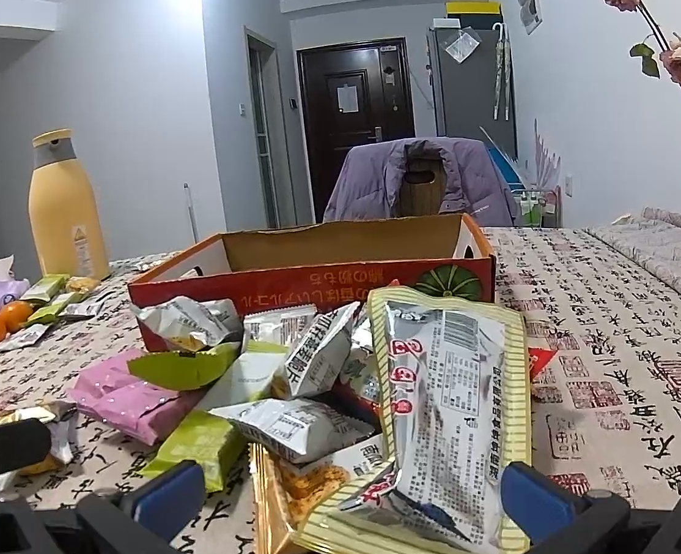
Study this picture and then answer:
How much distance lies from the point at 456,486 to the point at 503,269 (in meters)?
0.420

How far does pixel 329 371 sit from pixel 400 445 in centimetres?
8.4

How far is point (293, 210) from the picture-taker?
14.664 feet

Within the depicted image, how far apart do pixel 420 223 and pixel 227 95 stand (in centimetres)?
294.9

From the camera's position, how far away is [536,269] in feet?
1.774

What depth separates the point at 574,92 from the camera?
1608 mm

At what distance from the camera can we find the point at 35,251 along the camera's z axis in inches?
128.23

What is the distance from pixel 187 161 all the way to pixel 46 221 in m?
2.340

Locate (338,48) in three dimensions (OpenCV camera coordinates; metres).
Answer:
(-0.040, -2.501, 4.516)

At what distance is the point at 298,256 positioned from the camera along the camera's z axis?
59.4 centimetres

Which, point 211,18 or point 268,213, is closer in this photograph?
point 211,18

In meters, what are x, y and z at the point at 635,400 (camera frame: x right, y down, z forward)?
(0.191, 0.072, 0.242)

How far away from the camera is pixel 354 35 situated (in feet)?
14.485

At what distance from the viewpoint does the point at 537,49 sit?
81.15 inches

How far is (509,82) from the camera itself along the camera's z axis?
2811 millimetres

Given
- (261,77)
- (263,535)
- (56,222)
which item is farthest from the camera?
(261,77)

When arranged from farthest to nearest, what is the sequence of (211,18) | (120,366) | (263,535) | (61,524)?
(211,18) → (120,366) → (263,535) → (61,524)

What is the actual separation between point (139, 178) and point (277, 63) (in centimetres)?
195.7

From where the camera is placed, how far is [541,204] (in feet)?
6.584

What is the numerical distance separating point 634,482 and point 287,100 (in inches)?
184.33

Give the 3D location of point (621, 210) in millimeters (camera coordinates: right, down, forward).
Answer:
(911, -257, 1287)

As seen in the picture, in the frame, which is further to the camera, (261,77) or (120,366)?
(261,77)

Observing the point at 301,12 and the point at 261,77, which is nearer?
the point at 261,77
